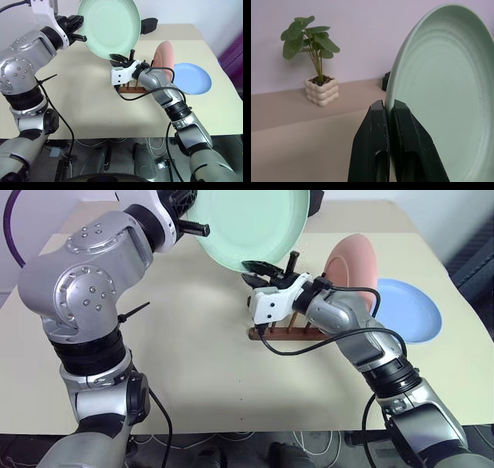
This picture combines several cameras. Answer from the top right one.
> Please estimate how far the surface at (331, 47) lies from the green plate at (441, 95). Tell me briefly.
From the surface at (331, 47) to the green plate at (441, 95) it is 37.9 centimeters.
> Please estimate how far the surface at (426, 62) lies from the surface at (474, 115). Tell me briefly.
From the surface at (426, 62) to the surface at (474, 115) it is 10.4 centimeters.
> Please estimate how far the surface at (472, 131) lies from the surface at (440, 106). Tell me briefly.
From the surface at (472, 131) to the surface at (440, 106) it is 7.0 centimeters.
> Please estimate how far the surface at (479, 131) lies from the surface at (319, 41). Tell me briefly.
From the surface at (479, 131) to the surface at (319, 41) it is 40.8 centimeters.
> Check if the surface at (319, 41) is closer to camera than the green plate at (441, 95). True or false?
false
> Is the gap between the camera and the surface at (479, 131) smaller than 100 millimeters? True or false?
false
